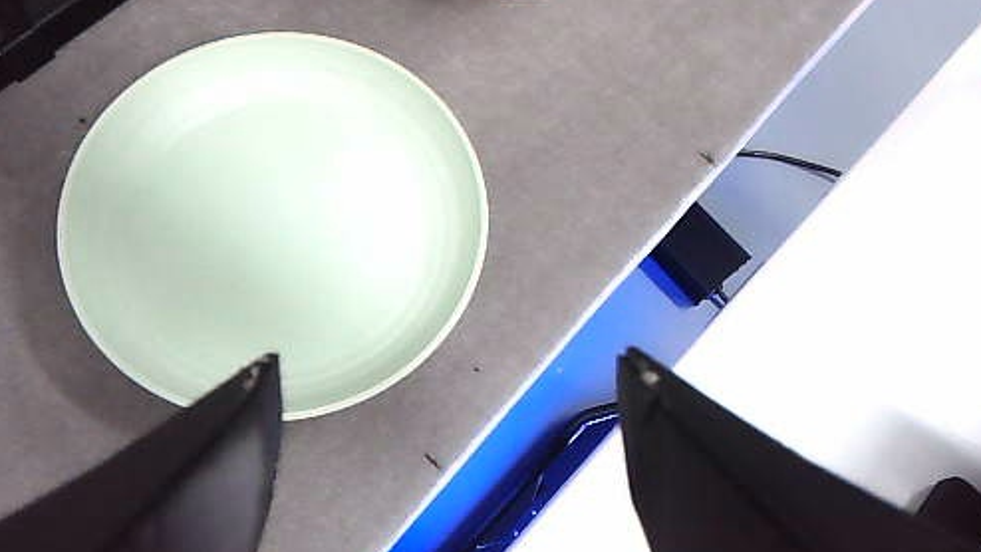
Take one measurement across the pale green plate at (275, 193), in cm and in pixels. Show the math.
True span ≈ 19.9 cm
Opposite edges: (63, 195), (482, 250)
Span in pixels = √((482 − 63)² + (250 − 195)²) = 423 px
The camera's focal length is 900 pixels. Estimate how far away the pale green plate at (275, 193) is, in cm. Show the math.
Distance = focal length × true span ÷ span in pixels = 900 × 19.9 ÷ 423 = 42.3 cm
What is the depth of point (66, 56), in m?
0.483
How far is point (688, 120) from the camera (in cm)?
49.9
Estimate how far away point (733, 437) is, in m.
0.101
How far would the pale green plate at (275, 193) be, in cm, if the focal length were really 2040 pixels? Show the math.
Distance = focal length × true span ÷ span in pixels = 2040 × 19.9 ÷ 423 = 96.0 cm
